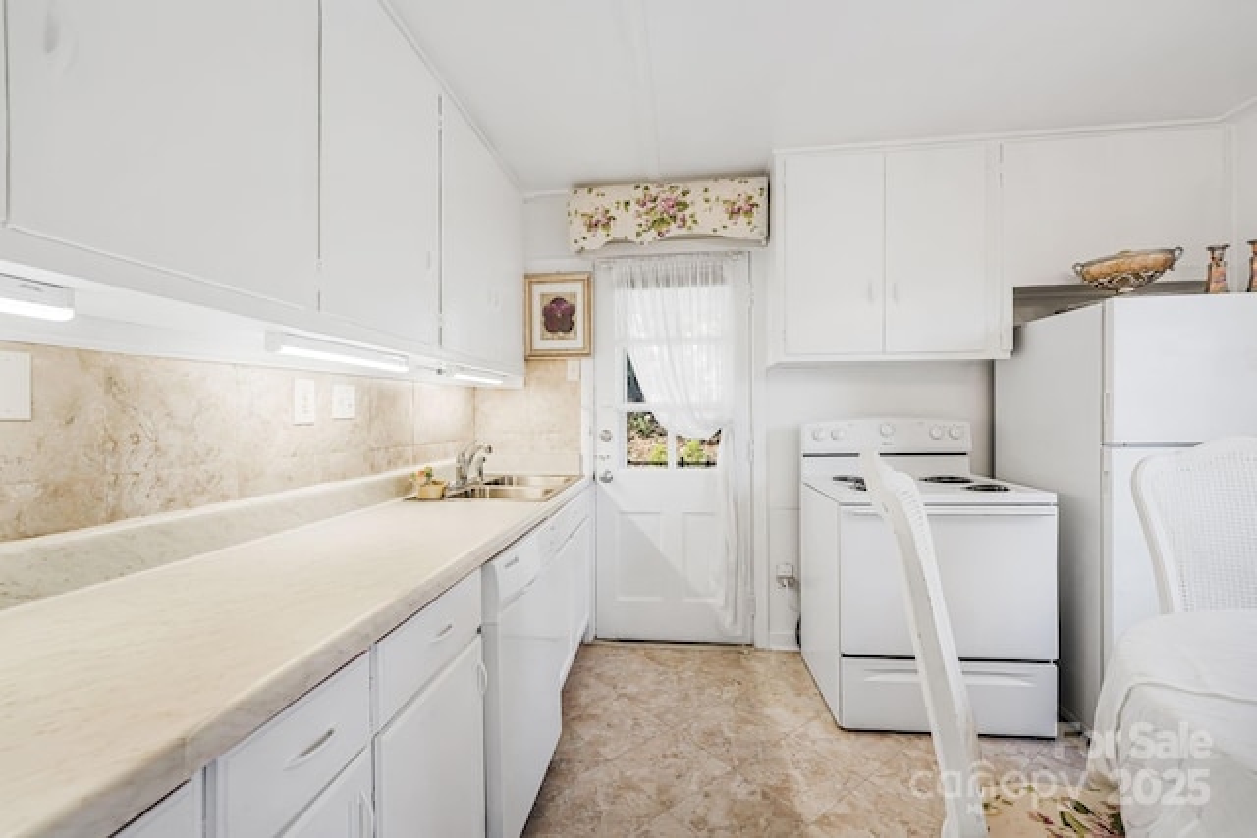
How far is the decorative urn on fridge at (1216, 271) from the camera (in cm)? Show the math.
Edge pixels: (1217, 244), (1215, 293)
True span: about 19.2 cm
Span in the image = sqrt((1217 - 1215)^2 + (293 - 244)^2) = 49 px
Focal length: about 530 px
Depth = focal length * true span / span in the image = 530 * 19.2 / 49 = 207.7 cm
